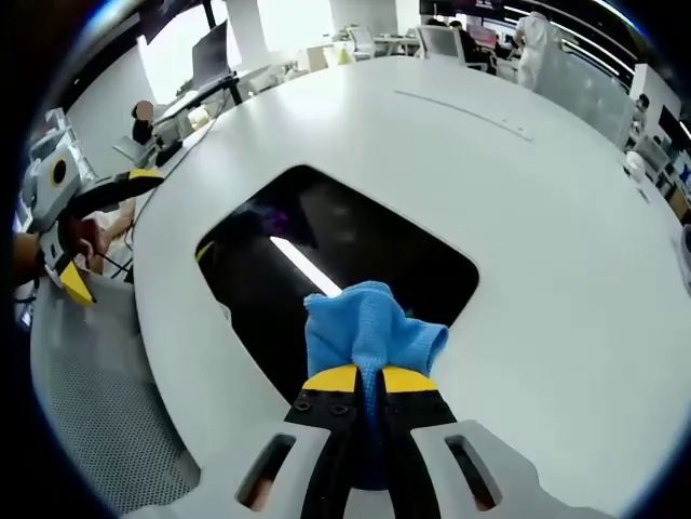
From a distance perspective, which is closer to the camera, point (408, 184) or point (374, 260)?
point (374, 260)

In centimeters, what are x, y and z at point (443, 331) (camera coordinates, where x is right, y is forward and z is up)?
(4.8, 12.2, -3.8)

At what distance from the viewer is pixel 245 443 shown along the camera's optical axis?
0.106 metres

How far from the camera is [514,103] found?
375 millimetres

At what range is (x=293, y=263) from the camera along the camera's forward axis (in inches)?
6.77

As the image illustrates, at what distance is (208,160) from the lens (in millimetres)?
311

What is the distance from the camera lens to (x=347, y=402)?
7.2 centimetres

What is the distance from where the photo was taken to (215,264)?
0.593 ft

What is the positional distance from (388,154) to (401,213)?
10.3 centimetres

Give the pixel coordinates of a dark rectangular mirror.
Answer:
[325,254]

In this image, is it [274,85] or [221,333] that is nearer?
[221,333]

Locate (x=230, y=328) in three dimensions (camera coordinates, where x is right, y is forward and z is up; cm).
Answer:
(-9.9, 14.9, -4.8)

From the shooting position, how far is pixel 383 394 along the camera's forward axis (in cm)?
8.4

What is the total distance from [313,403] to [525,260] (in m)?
0.187

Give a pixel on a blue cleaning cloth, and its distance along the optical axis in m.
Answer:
[369,330], 0.116 m

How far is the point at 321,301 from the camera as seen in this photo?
0.425 feet

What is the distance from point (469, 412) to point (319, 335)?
0.350 feet

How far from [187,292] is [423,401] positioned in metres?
0.217

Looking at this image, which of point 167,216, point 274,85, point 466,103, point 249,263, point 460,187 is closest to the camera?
point 249,263
